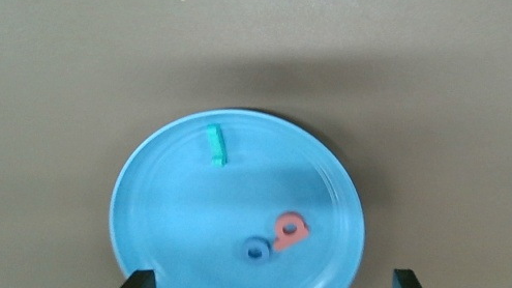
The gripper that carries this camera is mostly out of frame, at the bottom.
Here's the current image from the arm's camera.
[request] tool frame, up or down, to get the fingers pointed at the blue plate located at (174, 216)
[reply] down
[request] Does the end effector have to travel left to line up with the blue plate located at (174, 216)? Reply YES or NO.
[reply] YES
